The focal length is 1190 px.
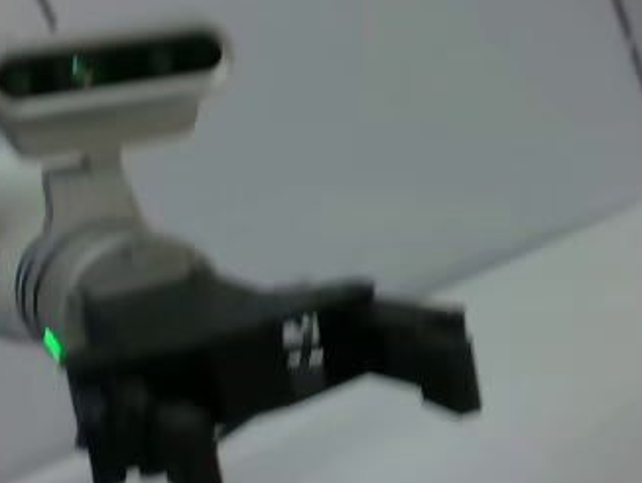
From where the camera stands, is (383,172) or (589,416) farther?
(383,172)

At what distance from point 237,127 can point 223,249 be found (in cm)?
9.2

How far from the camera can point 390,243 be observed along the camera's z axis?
913 mm

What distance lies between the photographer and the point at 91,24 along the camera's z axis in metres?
0.84

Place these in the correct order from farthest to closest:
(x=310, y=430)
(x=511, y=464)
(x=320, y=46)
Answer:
(x=320, y=46)
(x=310, y=430)
(x=511, y=464)

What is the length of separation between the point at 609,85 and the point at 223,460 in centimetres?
42.8

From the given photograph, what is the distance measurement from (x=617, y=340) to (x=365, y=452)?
0.16 meters

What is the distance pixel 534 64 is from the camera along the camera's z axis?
915mm

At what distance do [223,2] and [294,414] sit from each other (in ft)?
0.99

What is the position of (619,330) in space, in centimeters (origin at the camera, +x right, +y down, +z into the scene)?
(17.6, 5.2, 70.6)

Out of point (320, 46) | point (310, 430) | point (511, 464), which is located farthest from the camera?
point (320, 46)

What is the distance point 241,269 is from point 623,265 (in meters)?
0.28

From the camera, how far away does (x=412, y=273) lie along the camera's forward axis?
920 millimetres

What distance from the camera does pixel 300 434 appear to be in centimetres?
73.3

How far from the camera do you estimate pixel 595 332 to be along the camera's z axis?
71.7 centimetres

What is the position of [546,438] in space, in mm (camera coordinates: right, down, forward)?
(114, 99, 603)

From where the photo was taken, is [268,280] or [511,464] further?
[268,280]

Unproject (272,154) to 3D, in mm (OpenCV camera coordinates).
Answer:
(-36, -64, 883)

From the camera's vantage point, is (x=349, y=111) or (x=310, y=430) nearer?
(x=310, y=430)

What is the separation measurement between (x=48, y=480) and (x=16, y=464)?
0.05 meters

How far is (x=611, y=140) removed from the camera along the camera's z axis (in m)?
0.94

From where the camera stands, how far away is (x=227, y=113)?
2.859ft

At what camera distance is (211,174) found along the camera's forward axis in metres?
0.88
